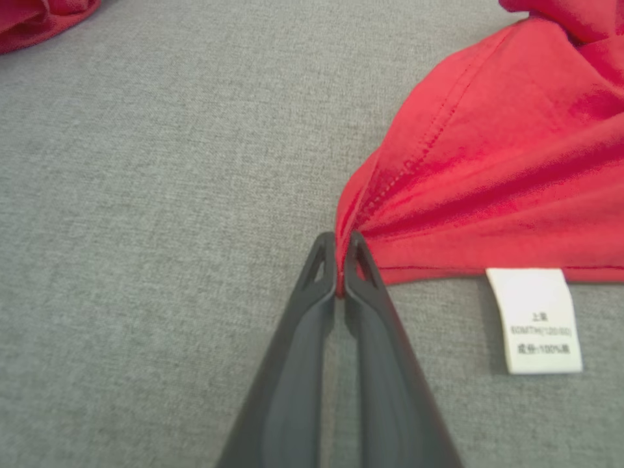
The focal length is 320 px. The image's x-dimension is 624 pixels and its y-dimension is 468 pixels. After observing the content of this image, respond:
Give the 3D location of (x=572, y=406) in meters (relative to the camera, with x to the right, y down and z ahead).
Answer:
(0.078, 0.052, 0.089)

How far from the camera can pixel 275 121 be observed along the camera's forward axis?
13.9cm

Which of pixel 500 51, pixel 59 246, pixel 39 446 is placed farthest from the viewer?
pixel 500 51

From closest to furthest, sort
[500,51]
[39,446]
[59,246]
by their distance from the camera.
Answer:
[39,446] → [59,246] → [500,51]

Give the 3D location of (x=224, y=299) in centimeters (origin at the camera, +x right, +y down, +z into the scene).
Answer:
(-2.8, 2.1, 10.3)

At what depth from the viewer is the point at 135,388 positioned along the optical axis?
9.3cm

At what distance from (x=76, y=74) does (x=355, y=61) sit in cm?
14.2

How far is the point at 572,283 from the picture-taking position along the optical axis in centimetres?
10.7

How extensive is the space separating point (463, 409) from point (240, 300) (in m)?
0.074

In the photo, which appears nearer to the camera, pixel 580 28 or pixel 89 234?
pixel 89 234

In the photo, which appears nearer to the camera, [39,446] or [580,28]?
[39,446]

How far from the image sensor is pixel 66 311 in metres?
0.101

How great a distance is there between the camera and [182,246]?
0.364ft

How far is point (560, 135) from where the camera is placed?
132 millimetres

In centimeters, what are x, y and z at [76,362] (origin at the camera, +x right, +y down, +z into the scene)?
(-6.9, 3.8, 9.5)

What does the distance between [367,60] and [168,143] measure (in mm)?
110

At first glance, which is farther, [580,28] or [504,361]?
[580,28]

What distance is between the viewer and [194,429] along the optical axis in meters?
0.089

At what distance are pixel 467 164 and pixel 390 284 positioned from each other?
63mm

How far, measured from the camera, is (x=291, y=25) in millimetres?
184

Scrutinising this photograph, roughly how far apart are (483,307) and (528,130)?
0.286 ft

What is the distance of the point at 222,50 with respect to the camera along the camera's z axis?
0.168m

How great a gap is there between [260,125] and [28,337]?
0.110 meters
